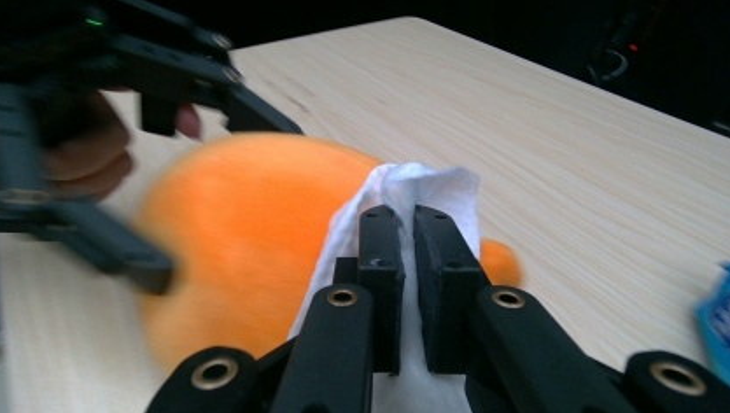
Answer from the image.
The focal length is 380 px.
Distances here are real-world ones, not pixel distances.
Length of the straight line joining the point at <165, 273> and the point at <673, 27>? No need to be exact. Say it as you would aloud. two thousand two millimetres
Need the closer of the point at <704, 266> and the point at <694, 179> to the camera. the point at <704, 266>
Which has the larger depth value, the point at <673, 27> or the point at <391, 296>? the point at <673, 27>
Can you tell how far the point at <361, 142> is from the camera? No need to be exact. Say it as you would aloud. three hundred fifty-eight millimetres
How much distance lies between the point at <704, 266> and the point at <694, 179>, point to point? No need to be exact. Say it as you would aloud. one hundred eighteen millimetres
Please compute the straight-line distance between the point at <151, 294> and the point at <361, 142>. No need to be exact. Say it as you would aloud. two hundred seventy-eight millimetres
